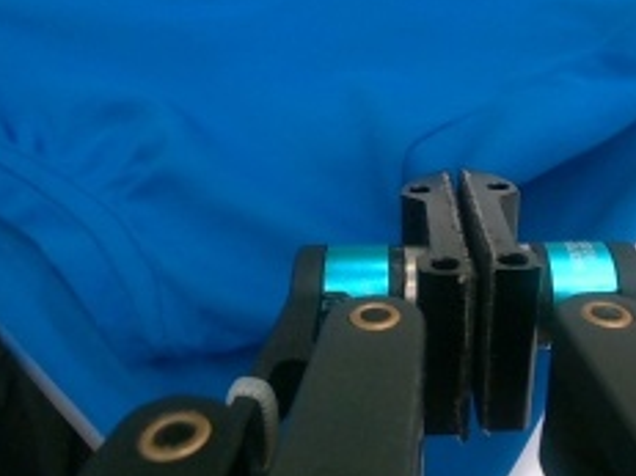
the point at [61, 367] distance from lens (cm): 18.2
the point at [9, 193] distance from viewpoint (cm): 20.3
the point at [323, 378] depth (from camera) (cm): 6.4
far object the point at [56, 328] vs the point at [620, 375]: point at [56, 328]
